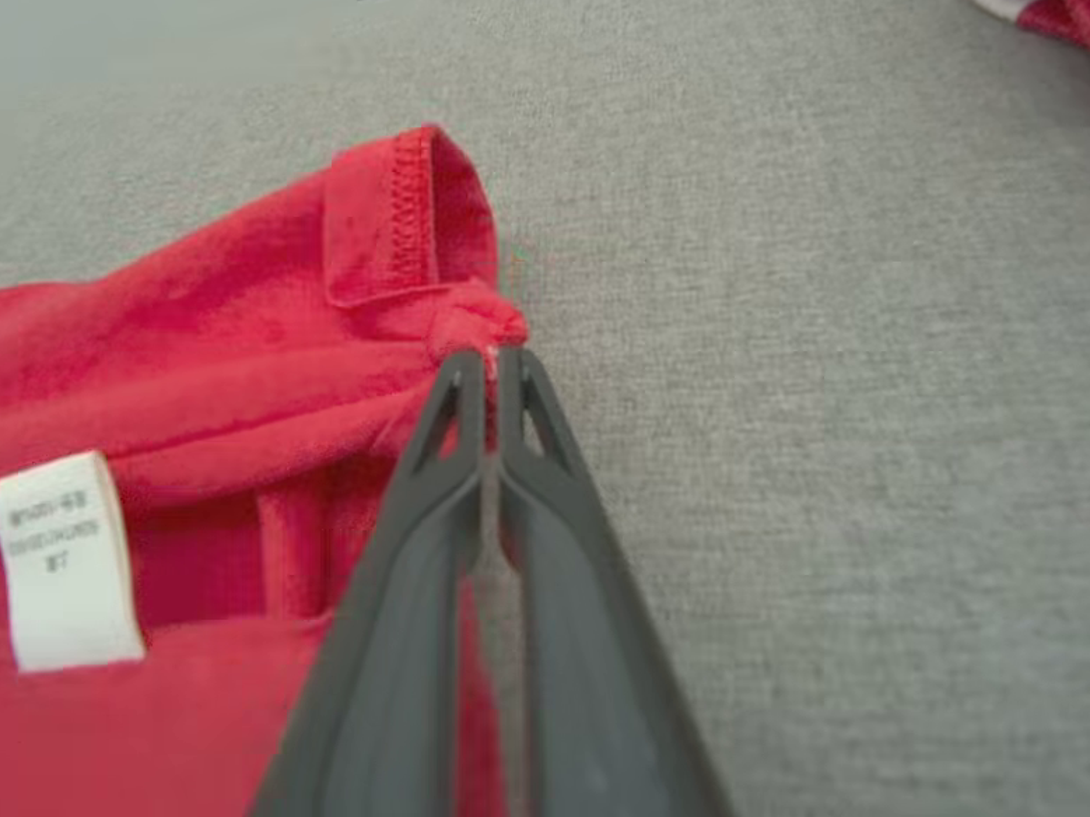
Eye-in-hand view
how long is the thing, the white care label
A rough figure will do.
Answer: ~32 millimeters.
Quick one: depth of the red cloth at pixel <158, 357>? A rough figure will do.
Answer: ~137 millimeters.
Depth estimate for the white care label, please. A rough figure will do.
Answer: ~109 millimeters.
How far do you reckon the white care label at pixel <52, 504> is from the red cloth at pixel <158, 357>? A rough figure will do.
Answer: ~36 millimeters.
